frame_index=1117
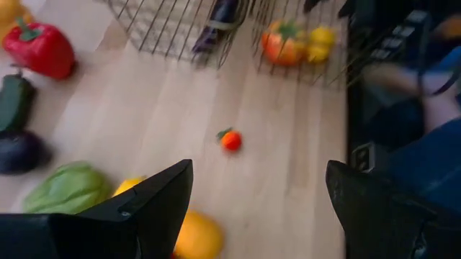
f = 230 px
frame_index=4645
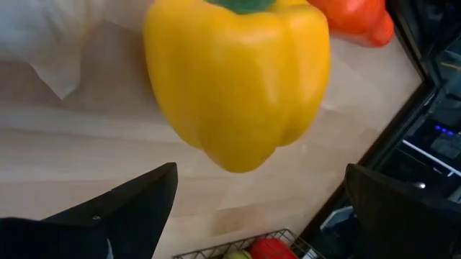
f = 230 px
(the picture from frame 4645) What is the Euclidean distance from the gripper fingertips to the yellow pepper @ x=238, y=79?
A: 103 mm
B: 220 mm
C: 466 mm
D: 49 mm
D

